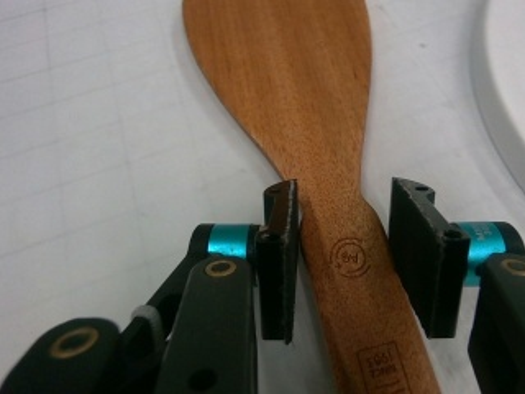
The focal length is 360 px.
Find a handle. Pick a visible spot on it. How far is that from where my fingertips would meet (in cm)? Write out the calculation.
Where the fingertips would meet: at (337, 217), depth ≈ 11.2 cm
Handle: at (381, 365), depth ≈ 7.9 cm
Ahead = object depth - fingertip depth = 7.9 - 11.2 = -3.3 cm
Right of the fingertips ≈ 0.7 cm
Down from the fingertips ≈ 3.1 cm
Total distance = sqrt(ahead^2 + right^2 + down^2) = sqrt((-3.3)^2 + 0.7^2 + 3.1^2) = 4.6 cm
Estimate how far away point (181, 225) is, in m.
0.12
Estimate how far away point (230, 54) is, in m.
0.13
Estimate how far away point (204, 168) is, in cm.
12.5
